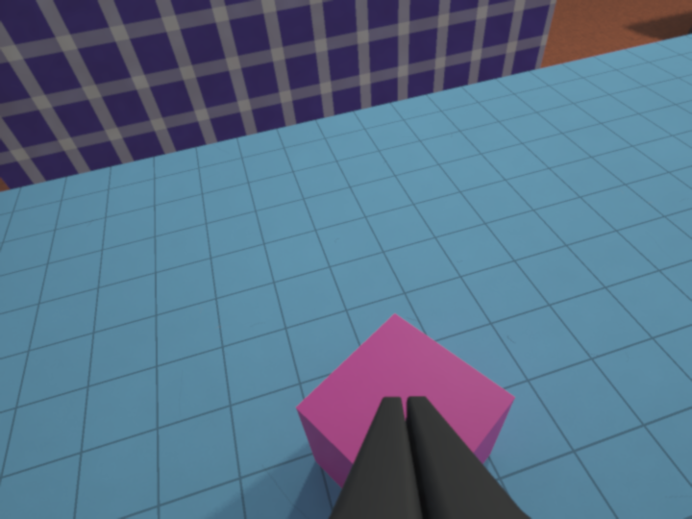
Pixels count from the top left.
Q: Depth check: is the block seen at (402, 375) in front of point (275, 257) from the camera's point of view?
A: yes
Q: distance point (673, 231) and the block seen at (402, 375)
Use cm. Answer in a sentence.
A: distance from point (673, 231) to the block seen at (402, 375) is roughly 14.7 cm
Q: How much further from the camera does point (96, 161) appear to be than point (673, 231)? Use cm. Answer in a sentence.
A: Subtracting the depth of point (673, 231) from that of point (96, 161) gives 38.1 cm.
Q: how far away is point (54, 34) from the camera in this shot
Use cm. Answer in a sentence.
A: Point (54, 34) sits 46.1 cm from the camera.
